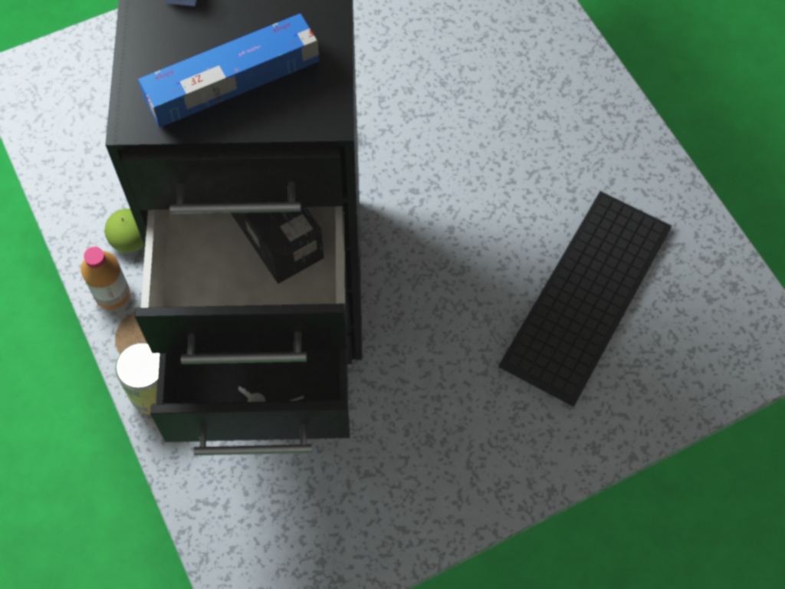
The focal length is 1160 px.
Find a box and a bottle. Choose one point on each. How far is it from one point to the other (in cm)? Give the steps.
Box: pixel (229, 70), depth ≈ 123.0 cm
Bottle: pixel (104, 278), depth ≈ 174.3 cm
Difference in the image plane ≈ 33.7 cm
Depth difference = 174.3 - 123.0 = 51.3 cm
Distance = sqrt(difference in the image plane^2 + depth difference^2) = sqrt(33.7^2 + 51.3^2) = 61.4 cm
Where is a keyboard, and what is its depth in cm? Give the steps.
Position in the image: (585, 298)
Opposite edges: (549, 277), (622, 316)
Size in pixels = sqrt((622 - 549)^2 + (316 - 277)^2) = 83 px
Actual size ≈ 12.9 cm
Depth = focal length * actual size / size in pixels = 1160 * 12.9 / 83 = 180.3 cm
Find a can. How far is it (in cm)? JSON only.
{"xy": [139, 375], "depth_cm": 166.3}
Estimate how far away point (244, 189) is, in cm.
130.1
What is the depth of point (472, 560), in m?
2.277
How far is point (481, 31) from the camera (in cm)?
206.8
